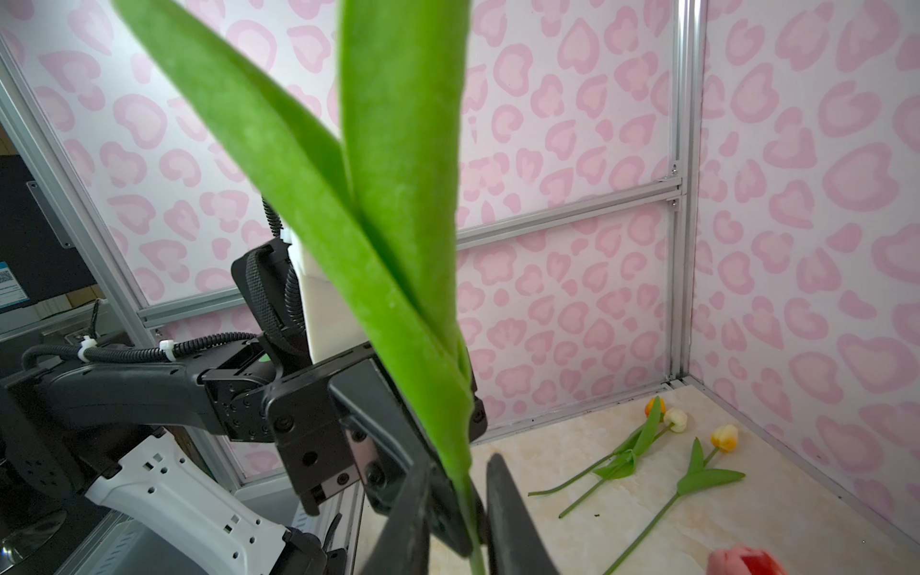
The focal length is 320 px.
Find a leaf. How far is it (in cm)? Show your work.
Pixel: (707, 477)
Edges: (677, 486), (736, 471)
Span in the image = sqrt((736 - 677)**2 + (486 - 471)**2) = 61 px
Real span ~ 9.6 cm
Distance = focal length * real span / span in the image = 320 * 9.6 / 61 = 50.4 cm
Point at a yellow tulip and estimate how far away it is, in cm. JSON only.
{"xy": [726, 434], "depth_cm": 53.0}
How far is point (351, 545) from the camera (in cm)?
52.8
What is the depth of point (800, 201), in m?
0.45
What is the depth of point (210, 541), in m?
0.34
